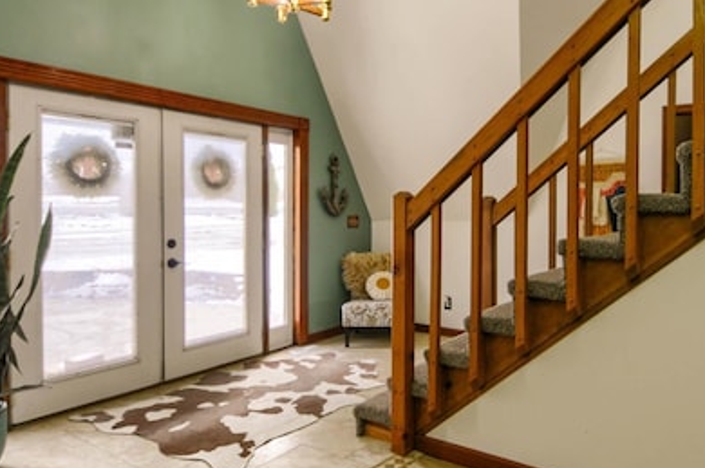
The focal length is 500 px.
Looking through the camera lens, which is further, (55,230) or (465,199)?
(465,199)

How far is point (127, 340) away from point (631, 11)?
11.7 feet

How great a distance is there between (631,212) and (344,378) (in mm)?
2590

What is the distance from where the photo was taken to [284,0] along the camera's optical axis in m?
2.84

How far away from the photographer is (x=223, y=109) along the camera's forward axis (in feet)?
13.2

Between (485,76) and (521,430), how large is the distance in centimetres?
268

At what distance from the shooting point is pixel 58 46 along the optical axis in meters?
3.26

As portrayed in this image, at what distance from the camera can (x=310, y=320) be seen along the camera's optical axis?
15.8 ft

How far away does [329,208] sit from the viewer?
16.3 ft

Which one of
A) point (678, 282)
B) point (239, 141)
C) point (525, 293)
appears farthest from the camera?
point (239, 141)

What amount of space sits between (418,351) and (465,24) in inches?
107

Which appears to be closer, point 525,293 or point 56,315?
point 525,293

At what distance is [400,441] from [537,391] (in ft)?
2.52

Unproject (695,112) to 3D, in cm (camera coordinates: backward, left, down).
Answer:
(-150, -118, -41)

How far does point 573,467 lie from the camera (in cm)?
188

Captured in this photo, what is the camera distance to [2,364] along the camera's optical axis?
262 centimetres

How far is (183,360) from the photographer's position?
3947 mm

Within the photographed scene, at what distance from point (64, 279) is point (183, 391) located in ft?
3.39

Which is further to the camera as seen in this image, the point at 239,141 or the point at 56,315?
the point at 239,141

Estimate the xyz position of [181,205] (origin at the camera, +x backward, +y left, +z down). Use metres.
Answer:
(-3.89, 1.18, -0.22)

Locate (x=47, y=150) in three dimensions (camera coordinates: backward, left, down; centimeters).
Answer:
(-332, 175, -51)

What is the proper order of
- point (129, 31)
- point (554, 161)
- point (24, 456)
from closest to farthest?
point (554, 161) → point (24, 456) → point (129, 31)

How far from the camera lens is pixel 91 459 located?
9.10 feet
